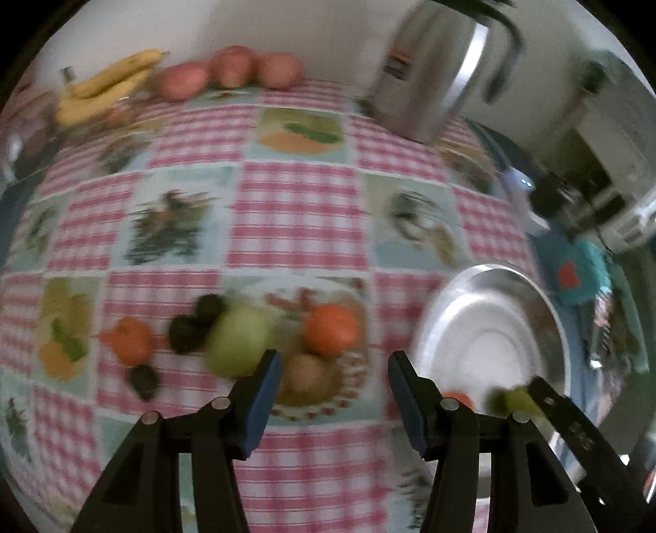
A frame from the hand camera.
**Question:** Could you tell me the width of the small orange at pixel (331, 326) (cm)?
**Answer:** 3.6 cm

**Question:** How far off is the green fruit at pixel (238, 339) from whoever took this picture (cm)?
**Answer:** 14.2 cm

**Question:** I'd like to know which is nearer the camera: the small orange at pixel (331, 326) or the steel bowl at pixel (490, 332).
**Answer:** the small orange

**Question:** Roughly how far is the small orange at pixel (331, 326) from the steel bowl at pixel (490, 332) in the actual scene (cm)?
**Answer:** 17.2 cm

